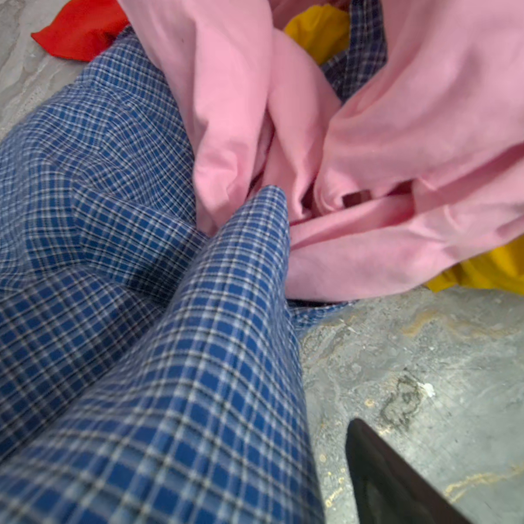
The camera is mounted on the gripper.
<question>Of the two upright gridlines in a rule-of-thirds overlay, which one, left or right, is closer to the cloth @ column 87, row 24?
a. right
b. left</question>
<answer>b</answer>
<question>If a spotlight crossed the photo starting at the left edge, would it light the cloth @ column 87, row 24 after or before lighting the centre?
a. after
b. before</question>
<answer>b</answer>
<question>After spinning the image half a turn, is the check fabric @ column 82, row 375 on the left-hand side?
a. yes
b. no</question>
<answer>b</answer>
